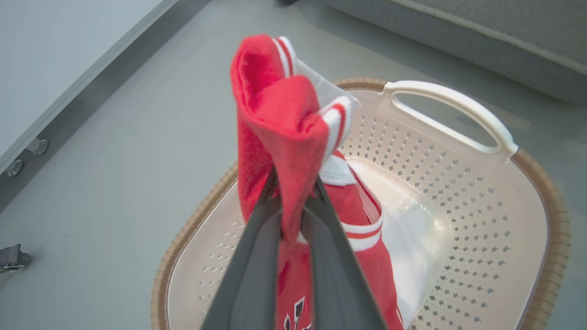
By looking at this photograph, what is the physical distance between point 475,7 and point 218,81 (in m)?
0.408

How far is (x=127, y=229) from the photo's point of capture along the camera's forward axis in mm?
397

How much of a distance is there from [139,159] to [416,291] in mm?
472

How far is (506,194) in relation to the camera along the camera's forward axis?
21.5 cm

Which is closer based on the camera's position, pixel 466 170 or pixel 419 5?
pixel 466 170

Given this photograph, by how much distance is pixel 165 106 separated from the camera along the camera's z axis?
0.475 metres

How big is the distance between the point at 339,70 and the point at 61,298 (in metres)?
0.595

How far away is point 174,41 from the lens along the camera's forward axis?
1.780 feet

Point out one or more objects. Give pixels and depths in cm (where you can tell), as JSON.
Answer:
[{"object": "basket", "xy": [554, 221], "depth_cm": 17.7}, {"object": "jersey", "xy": [277, 116]}]

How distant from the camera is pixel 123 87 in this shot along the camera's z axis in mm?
519

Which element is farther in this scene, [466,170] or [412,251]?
[412,251]

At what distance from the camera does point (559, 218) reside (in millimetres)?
174

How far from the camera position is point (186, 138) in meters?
0.438

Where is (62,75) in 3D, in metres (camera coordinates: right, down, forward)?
(-0.408, -0.158, 0.403)

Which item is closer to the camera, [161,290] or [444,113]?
[161,290]

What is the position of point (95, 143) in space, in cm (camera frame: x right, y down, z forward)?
(-39.5, -4.2, 47.4)

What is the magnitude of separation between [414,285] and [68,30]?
633 millimetres

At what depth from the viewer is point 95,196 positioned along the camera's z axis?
430mm
